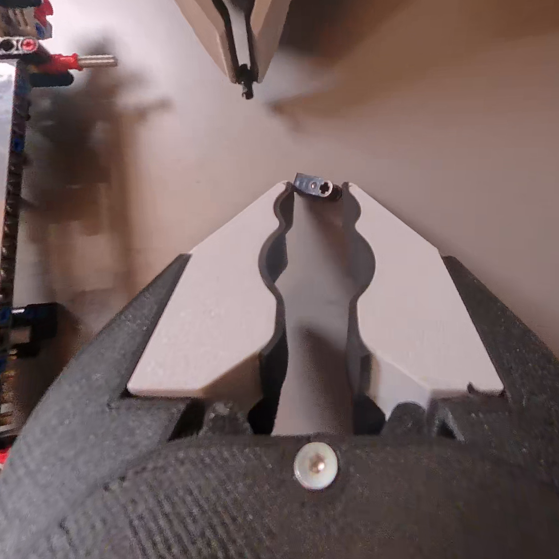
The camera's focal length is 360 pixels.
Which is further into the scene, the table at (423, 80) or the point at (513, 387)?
table at (423, 80)

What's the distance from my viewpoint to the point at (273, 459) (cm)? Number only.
5.6

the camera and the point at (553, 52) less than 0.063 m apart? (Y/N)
N

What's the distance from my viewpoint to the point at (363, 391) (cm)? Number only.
8.0

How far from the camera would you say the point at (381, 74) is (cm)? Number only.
14.3

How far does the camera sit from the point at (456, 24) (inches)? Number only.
5.3

